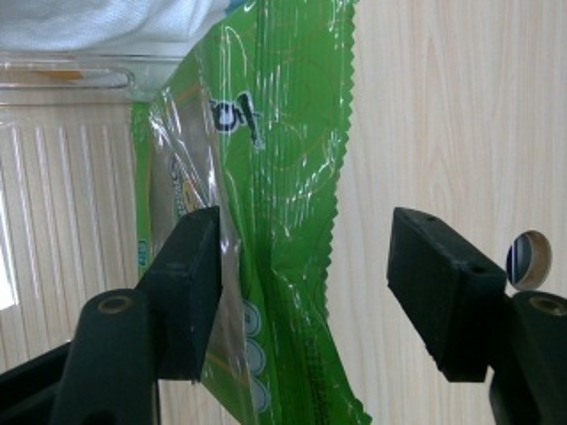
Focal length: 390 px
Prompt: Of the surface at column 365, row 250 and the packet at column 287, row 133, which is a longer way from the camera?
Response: the surface at column 365, row 250

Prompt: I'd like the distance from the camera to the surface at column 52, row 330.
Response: 7.7in

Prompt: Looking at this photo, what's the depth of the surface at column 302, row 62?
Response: 2.7in

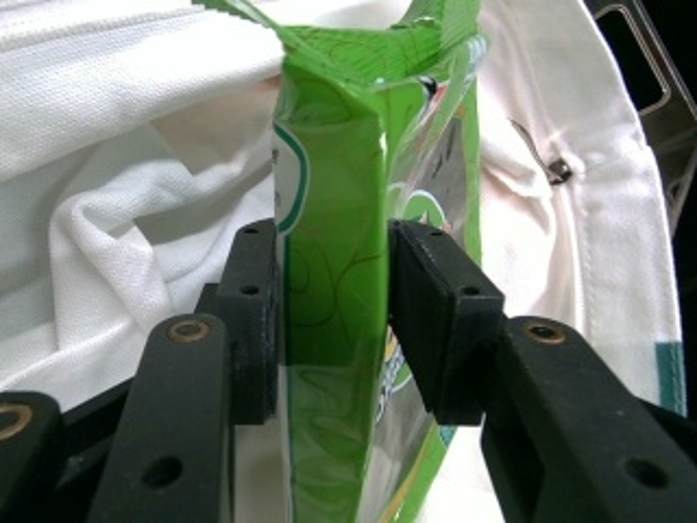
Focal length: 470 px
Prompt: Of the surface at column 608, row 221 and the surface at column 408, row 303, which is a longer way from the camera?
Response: the surface at column 608, row 221

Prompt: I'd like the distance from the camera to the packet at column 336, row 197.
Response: 3.3in

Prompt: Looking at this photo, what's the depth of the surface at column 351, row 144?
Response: 3.2in

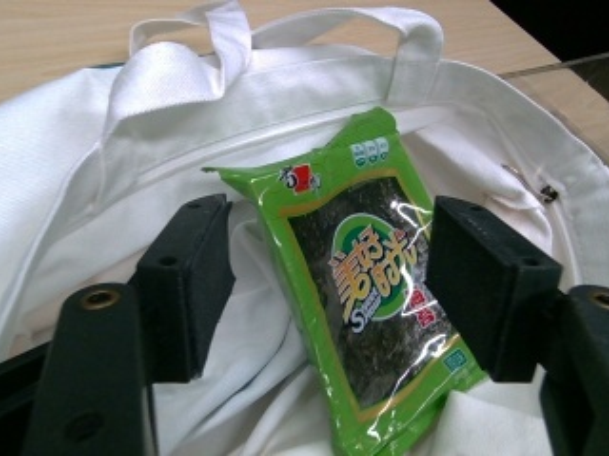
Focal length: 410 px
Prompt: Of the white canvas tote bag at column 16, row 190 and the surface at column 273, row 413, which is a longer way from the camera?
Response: the surface at column 273, row 413

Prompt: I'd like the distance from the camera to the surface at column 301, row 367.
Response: 7.5in

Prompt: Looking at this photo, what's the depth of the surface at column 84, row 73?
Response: 6.7in

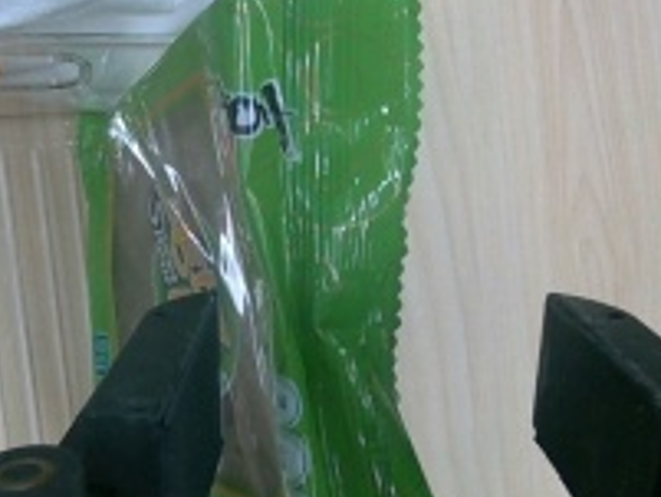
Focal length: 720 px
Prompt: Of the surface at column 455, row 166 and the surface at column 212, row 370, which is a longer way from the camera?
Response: the surface at column 455, row 166

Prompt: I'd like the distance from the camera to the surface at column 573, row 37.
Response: 11.8in

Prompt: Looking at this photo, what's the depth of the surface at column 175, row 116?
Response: 5.1in

